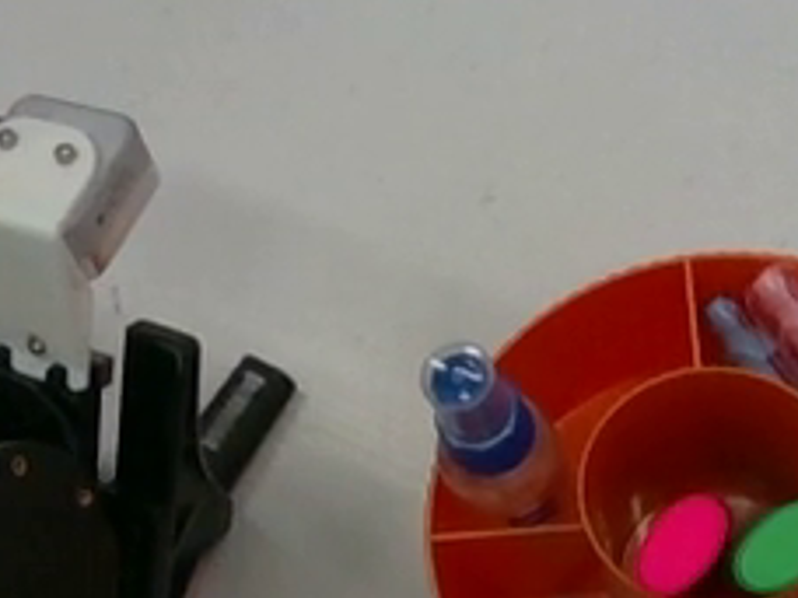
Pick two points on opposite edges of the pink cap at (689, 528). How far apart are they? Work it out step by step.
Physical span ≈ 2.6 cm
Opposite edges: (657, 593), (707, 493)
Span in the image = √((707 − 657)² + (593 − 493)²) = 112 px
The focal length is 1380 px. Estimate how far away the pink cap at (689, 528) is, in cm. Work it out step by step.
Depth = focal length × physical span ÷ span in the image = 1380 × 2.6 ÷ 112 = 32.0 cm
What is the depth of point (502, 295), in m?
0.490
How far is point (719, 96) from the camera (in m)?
0.486
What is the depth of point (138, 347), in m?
0.394
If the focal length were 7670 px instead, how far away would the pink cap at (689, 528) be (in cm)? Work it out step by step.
Depth = focal length × physical span ÷ span in the image = 7670 × 2.6 ÷ 112 = 178.1 cm
